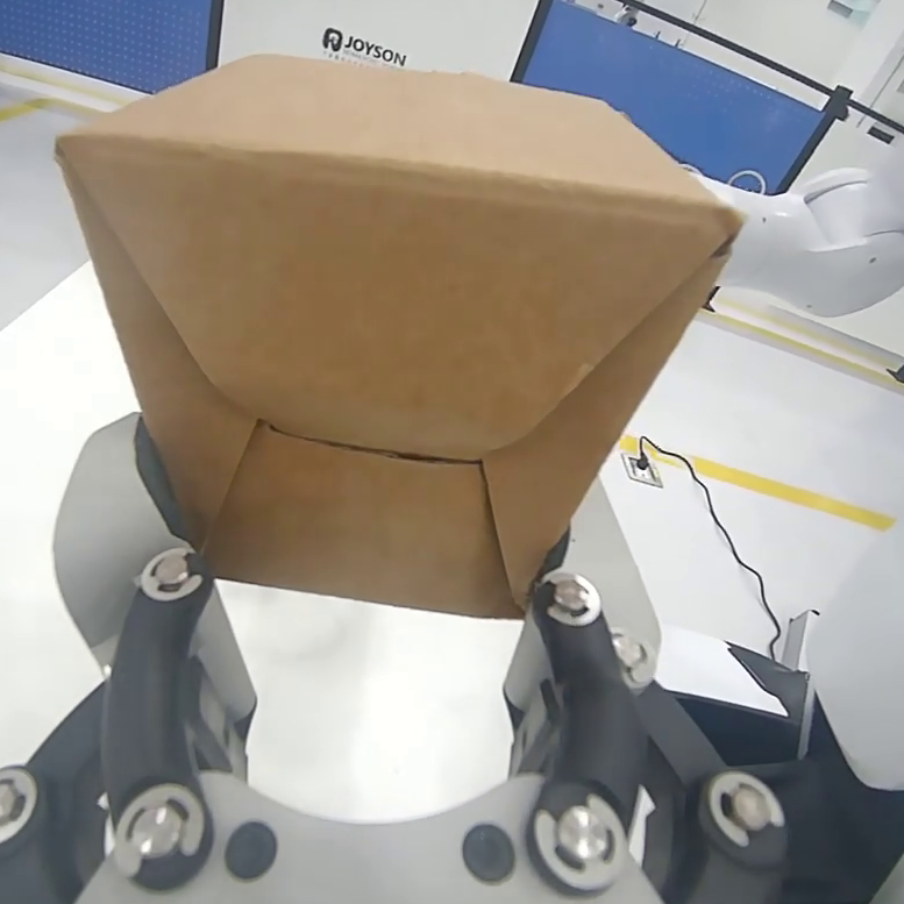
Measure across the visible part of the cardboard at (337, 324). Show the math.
True size ≈ 7.9 cm
Opposite edges: (103, 289), (657, 373)
Size in the image = √((657 − 103)² + (373 − 289)²) = 560 px
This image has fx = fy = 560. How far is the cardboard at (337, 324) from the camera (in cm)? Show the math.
Depth = focal length × true size / size in the image = 560 × 7.9 / 560 = 7.9 cm
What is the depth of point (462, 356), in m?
0.076
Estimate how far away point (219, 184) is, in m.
0.065
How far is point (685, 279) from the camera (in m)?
0.065
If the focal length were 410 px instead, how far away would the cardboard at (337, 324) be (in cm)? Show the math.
Depth = focal length × true size / size in the image = 410 × 7.9 / 560 = 5.8 cm
